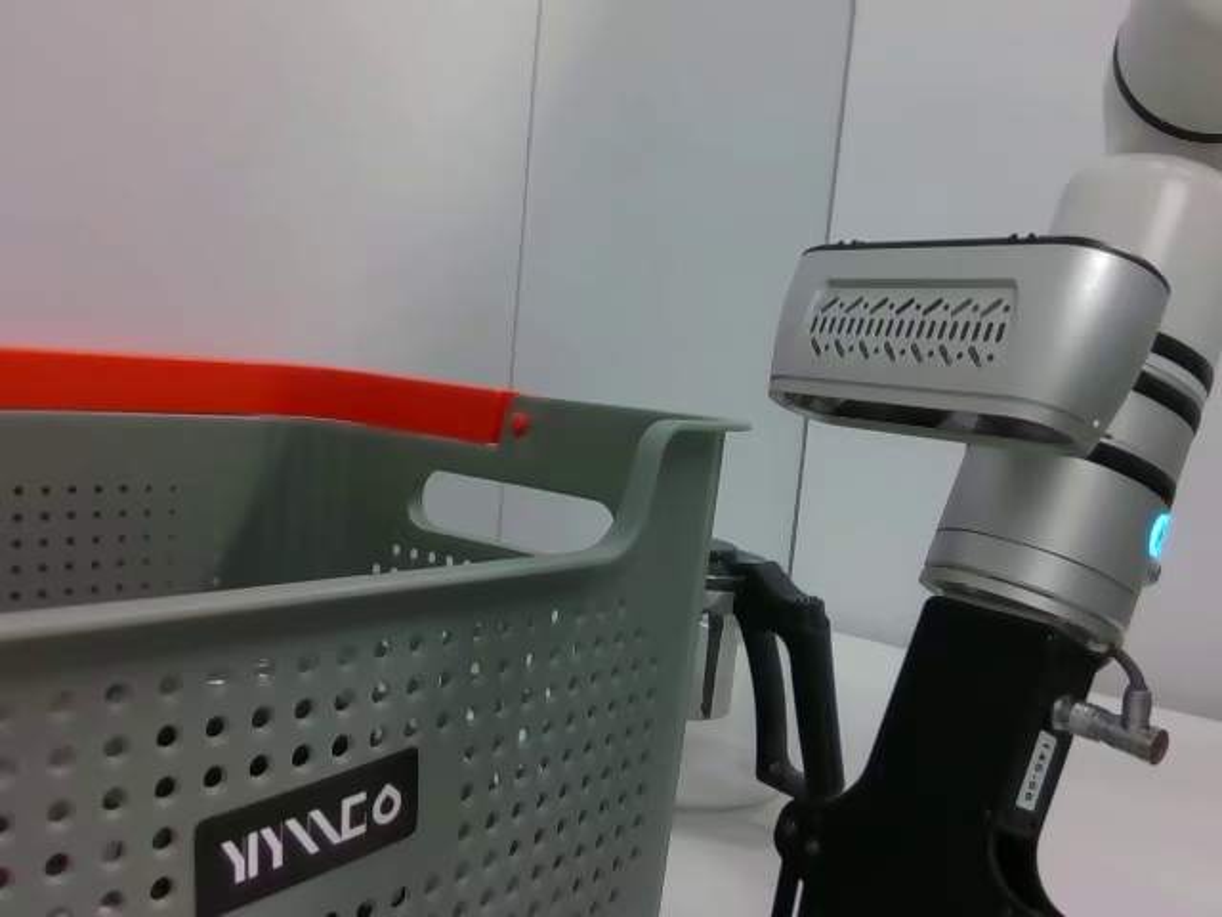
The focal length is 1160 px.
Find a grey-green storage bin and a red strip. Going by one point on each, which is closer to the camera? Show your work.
Grey-green storage bin: pixel (291, 698), depth ≈ 24.6 cm
Red strip: pixel (41, 381), depth ≈ 44.8 cm
Compare the depths: 24.6 < 44.8
Closer: grey-green storage bin
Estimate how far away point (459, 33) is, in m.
0.60
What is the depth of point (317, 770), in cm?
25.5
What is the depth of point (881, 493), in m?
0.94
